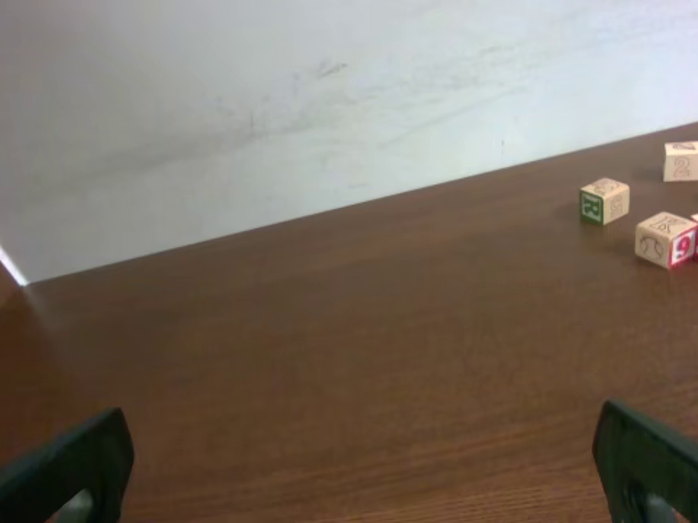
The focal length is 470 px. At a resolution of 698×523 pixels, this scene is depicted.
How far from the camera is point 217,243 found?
2.109ft

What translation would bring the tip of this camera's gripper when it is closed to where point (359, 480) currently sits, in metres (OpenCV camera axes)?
(0.004, 0.094, 0.180)

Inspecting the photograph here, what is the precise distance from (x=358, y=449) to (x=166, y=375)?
0.681 ft

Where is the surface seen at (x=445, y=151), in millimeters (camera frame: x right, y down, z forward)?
(123, -140, 597)

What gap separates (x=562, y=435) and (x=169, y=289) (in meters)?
0.45

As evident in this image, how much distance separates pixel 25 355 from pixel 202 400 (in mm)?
283

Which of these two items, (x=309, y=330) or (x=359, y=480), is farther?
(x=309, y=330)

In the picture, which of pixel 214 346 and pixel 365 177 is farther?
pixel 365 177

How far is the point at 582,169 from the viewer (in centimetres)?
52.2

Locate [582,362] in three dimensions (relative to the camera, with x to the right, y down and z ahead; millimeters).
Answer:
(151, 65, 298)

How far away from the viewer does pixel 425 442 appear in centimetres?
28.3

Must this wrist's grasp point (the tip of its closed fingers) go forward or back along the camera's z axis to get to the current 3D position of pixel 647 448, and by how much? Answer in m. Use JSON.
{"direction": "back", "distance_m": 0.020}

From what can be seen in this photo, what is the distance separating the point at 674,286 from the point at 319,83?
1.382 ft

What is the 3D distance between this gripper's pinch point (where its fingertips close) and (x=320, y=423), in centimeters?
23.9

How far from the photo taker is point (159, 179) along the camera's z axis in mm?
626

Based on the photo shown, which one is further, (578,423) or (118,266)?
(118,266)

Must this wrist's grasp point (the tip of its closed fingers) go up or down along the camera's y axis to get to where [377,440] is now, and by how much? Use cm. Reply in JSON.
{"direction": "down", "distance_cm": 7.8}

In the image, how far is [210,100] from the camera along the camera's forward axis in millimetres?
573

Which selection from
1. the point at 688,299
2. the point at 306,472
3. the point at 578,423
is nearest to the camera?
the point at 578,423

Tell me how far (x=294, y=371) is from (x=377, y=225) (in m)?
0.23

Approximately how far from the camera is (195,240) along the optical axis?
2.199 feet

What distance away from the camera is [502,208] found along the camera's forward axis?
50.0cm

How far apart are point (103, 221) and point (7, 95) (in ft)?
0.60

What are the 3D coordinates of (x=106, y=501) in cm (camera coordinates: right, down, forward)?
(-4.4, 4.4, 8.7)

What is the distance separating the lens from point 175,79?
56.2 cm

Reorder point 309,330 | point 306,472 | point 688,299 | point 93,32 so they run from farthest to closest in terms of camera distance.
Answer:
point 93,32 → point 309,330 → point 688,299 → point 306,472

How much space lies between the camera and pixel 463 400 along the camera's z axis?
0.990ft
